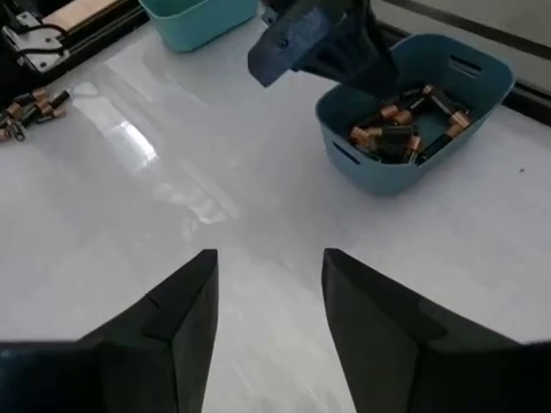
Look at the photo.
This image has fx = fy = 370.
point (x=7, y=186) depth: 41.6 cm.
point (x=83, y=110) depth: 47.2 cm.
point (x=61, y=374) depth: 3.2 cm.
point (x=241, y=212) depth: 35.6 cm.
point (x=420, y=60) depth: 37.6 cm.
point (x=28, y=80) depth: 49.1 cm.
